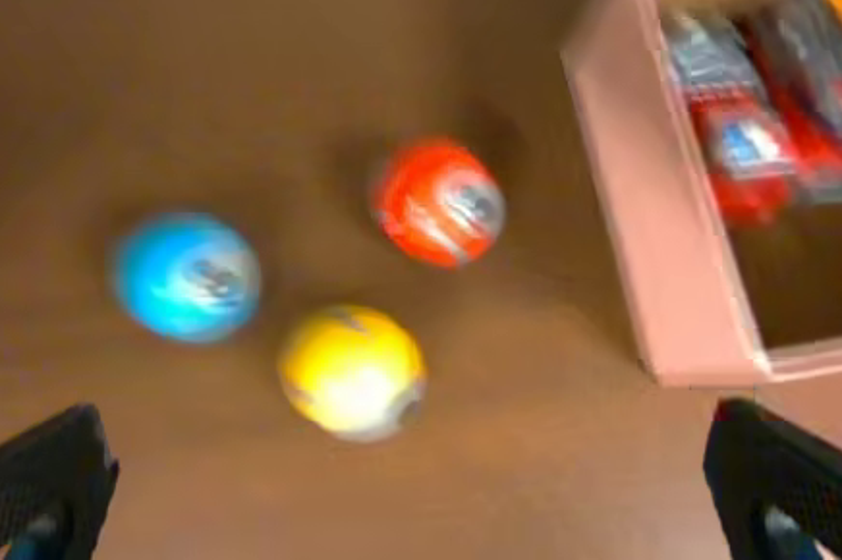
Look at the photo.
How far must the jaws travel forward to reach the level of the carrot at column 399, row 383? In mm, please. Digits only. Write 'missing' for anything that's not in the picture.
missing
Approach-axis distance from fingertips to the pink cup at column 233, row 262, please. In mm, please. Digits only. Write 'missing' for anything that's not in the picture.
missing
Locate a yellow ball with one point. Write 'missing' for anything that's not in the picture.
column 350, row 371
